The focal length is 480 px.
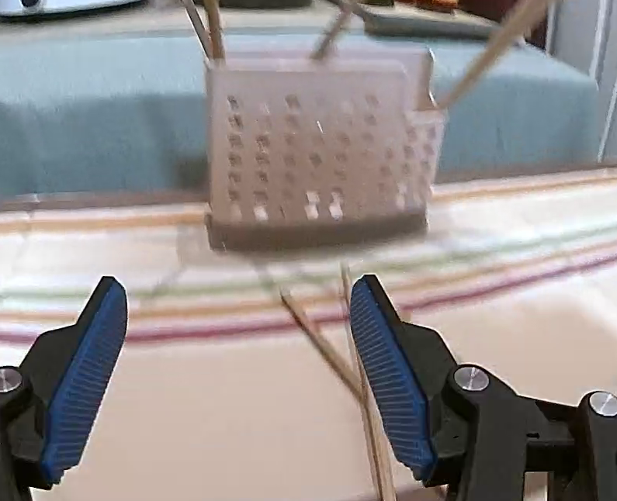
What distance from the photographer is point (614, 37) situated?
849 mm

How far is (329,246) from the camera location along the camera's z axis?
0.38 metres

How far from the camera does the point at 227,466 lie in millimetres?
219

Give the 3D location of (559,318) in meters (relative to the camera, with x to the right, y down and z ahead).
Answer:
(0.188, 0.057, 0.322)

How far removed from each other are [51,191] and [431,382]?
54.1 cm

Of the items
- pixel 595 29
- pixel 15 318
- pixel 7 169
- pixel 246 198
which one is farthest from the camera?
pixel 595 29

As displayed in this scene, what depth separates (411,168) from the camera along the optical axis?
36.8cm

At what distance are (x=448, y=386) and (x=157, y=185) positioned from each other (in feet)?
1.69

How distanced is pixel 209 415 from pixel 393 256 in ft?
0.65

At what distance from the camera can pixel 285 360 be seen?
0.931 ft

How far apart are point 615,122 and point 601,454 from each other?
3.665 feet

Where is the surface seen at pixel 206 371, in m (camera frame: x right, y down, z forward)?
(-0.057, 0.072, 0.269)

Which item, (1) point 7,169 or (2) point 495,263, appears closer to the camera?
(2) point 495,263

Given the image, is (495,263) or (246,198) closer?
(246,198)

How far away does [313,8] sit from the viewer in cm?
68.3

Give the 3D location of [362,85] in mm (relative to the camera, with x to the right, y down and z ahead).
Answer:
(39, -110, 310)

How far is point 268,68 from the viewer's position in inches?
11.36

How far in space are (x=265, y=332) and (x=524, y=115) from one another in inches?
20.86

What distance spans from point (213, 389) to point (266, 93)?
7.38 inches

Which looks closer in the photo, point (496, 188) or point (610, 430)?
point (610, 430)

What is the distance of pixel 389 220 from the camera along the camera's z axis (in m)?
0.39

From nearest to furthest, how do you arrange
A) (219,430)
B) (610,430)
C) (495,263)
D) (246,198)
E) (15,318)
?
(610,430) < (219,430) < (15,318) < (246,198) < (495,263)

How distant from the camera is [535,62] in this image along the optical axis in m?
0.64
